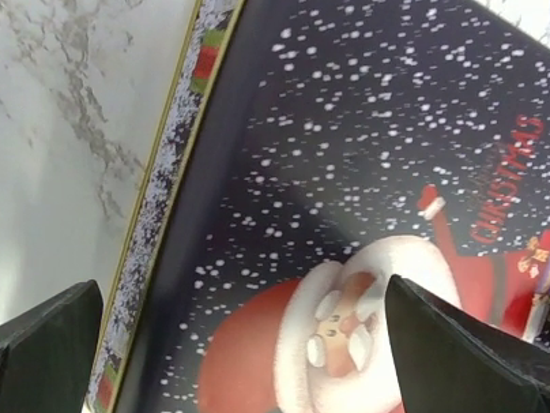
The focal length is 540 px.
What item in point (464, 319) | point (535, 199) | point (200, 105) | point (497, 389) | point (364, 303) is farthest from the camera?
point (535, 199)

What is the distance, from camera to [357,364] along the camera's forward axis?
0.164m

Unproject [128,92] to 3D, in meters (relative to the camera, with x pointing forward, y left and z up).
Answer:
(0.159, 0.044, 0.034)

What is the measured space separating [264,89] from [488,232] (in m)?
0.089

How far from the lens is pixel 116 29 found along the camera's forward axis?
0.494 ft

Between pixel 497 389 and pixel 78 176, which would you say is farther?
pixel 78 176

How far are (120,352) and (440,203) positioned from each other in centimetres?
10.0

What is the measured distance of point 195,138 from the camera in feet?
0.433

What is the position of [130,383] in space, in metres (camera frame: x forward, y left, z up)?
(0.139, 0.039, -0.047)

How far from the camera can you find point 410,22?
139 mm

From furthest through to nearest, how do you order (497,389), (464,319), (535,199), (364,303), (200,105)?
1. (535,199)
2. (364,303)
3. (200,105)
4. (464,319)
5. (497,389)

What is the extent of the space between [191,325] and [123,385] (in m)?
0.027

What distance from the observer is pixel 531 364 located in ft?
0.281

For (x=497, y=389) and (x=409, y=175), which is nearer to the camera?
(x=497, y=389)

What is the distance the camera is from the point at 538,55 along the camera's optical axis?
0.163 metres

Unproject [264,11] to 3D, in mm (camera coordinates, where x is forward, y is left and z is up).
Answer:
(124, 2, 45)

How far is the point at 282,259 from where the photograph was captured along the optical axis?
142 mm

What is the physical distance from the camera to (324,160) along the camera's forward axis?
0.455ft

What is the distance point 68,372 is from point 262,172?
0.216ft

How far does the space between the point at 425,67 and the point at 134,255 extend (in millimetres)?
95

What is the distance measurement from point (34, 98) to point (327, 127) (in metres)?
0.080

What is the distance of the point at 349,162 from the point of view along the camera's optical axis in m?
0.141

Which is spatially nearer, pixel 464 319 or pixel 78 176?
pixel 464 319
